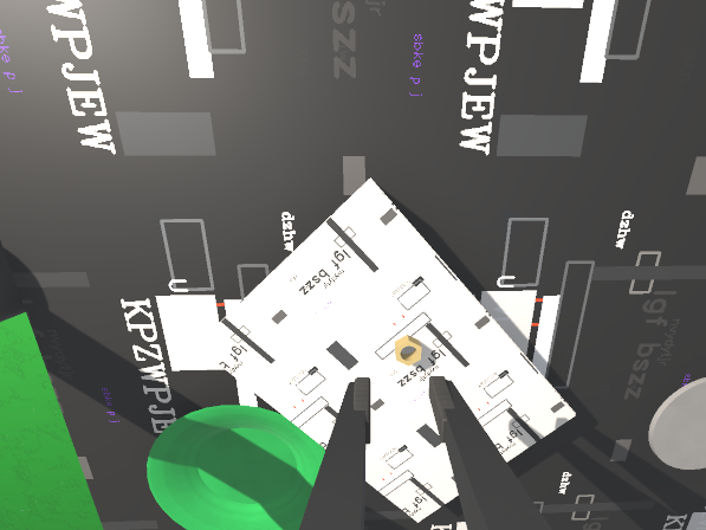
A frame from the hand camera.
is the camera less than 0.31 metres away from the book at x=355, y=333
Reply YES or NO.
YES
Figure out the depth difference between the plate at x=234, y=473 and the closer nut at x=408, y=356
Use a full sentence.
The distance from the camera to the plate at x=234, y=473 exceeds that to the nut at x=408, y=356 by 0.071 metres.
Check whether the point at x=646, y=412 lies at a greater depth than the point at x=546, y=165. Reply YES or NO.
YES
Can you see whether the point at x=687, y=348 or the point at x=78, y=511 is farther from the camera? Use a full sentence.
Ranking the point at x=687, y=348 and the point at x=78, y=511 by depth, the farther comes out as the point at x=78, y=511.
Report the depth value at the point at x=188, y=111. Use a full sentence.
The point at x=188, y=111 appears at a camera distance of 0.205 metres.
